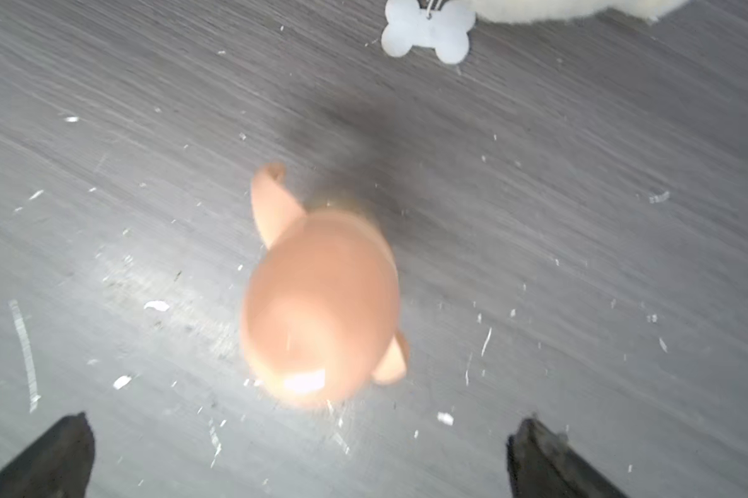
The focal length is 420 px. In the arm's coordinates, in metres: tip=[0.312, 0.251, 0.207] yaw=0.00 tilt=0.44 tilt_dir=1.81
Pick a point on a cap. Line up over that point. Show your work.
Cap: at (320, 312)
Going straight down, the gripper lands at: (331, 356)
Offset right in the picture ≈ -0.004 m
Offset up in the picture ≈ 0.013 m
Picture right, in the arm's axes = (cos(yaw), sin(yaw)) = (cos(0.00), sin(0.00)) = (1.000, 0.000)
Picture up, in the arm's axes = (-sin(yaw), cos(yaw)) = (0.000, 1.000)
Move = offset right * picture right + offset up * picture up = -0.004 * (1.000, 0.000) + 0.013 * (0.000, 1.000) = (-0.004, 0.013) m
Goal = tip + move = (0.312, 0.251) + (-0.004, 0.013) = (0.308, 0.264) m
Distance to move = sqrt((-0.004)^2 + 0.013^2) = 0.014 m
Lined up before the move (within 0.02 m)? 0.014 < 0.02, so yes
